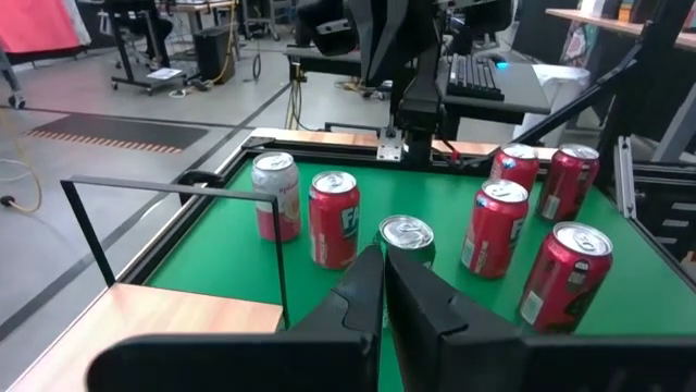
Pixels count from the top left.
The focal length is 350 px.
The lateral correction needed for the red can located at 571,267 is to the right.
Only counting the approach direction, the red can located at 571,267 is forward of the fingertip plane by 20 centimeters.
